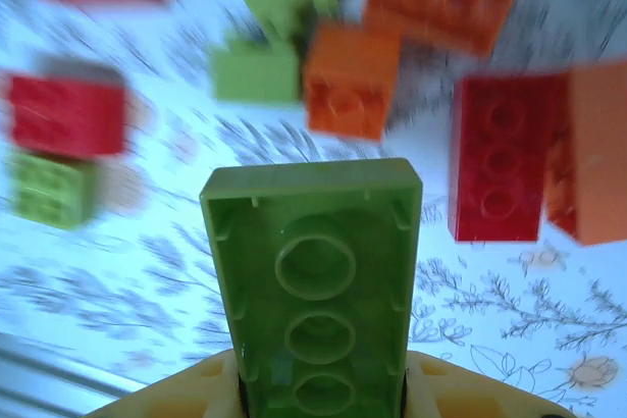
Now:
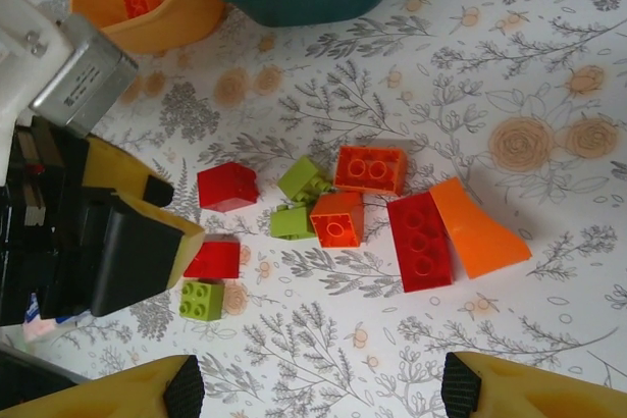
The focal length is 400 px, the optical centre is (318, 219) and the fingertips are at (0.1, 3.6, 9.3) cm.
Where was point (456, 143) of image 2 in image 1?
out of view
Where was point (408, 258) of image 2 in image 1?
[475, 185]
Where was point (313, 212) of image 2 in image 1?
[311, 68]
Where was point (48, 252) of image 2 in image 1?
out of view
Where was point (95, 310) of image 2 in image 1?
out of view
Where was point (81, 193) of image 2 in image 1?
out of view
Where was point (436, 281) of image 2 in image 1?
[514, 232]
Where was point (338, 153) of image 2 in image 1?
out of view
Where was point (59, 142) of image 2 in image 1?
out of view
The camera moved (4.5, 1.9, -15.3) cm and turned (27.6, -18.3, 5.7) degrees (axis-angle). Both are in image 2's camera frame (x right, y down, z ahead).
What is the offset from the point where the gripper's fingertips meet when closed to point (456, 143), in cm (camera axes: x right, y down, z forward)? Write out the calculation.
Same point in image 1: out of view, so can't triangulate
Depth by eye ≈ 28.7 cm
Right of the camera = (x − centre x) × depth / focal length = (456 − 318) × 28.7 / 400 = 9.9 cm
Down from the camera = (y − centre y) × depth / focal length = (143 − 219) × 28.7 / 400 = -5.5 cm
From the fingertips = (right, down, depth) − fingertips = (9.9, -5.5, 28.7) − (0.1, 3.6, 9.3) = (9.8, -9.1, 19.4) cm
Between the fingers? no
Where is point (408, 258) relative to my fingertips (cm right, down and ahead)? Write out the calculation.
Same point in image 1: (475, 185)
Lens distortion: small
Without the rotation = (475, 185) rotated by (-27.6, 18.3, -5.7) degrees = (679, 374)
Shift in x = 679 − 408 = 271 px
Pixels from centre = 679 − 318 = 361 px
Depth = (focal length × move right − pixels from centre × move ahead) / shift = (400 × 4.5 − 361 × (-15.3)) / 271 = (1800 − (-5523.3)) / 271 = 7323.3 / 271 = 27.0 cm
Right of the camera = (x − centre x) × depth / focal length = (408 − 318) × 27.0 / 400 = 6.1 cm
Down from the camera = (y − centre y) × depth / focal length = (258 − 219) × 27.0 / 400 = 2.6 cm
From the fingertips = (right, down, depth) − fingertips = (6.1, 2.6, 27.0) − (0.1, 3.6, 9.3) = (6.0, -1.0, 17.7) cm
Between the fingers? no
